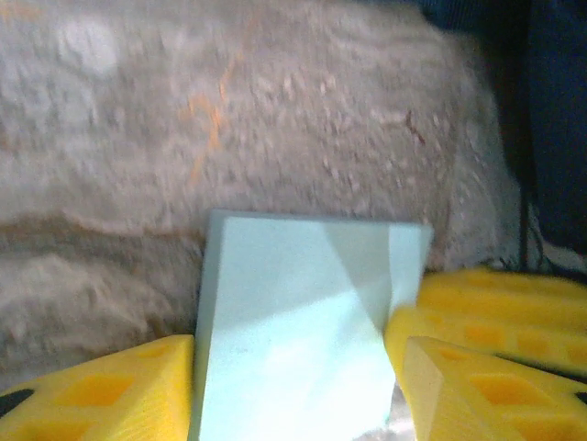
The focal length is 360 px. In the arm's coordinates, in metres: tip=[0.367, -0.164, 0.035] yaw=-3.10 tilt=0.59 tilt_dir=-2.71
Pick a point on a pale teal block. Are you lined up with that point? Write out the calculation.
Pale teal block: pixel (298, 302)
Where the gripper would land: (290, 344)
Gap right in the picture ≈ 0.002 m
Gap up in the picture ≈ 0.012 m
Picture right, in the arm's axes = (cos(yaw), sin(yaw)) = (cos(-3.10), sin(-3.10)) = (-0.999, -0.042)
Picture up, in the arm's axes = (-sin(yaw), cos(yaw)) = (0.042, -0.999)
Move = gap right · picture right + gap up · picture up = 0.002 · (-0.999, -0.042) + 0.012 · (0.042, -0.999) = (-0.001, -0.012) m
Target = tip + move = (0.367, -0.164) + (-0.001, -0.012) = (0.366, -0.176) m
Length of the move = √((-0.001)² + (-0.012)²) = 0.012 m
Lined up (within 0.02 m)? 0.012 < 0.02, so yes
